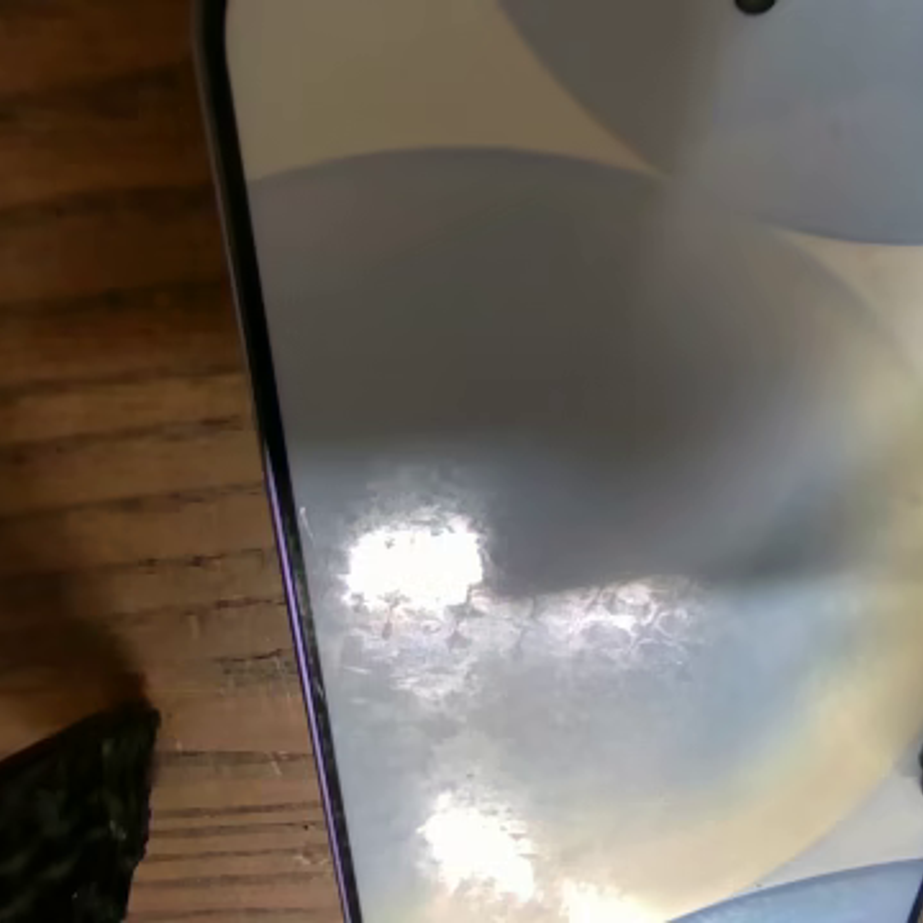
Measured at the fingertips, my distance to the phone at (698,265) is 6 cm.
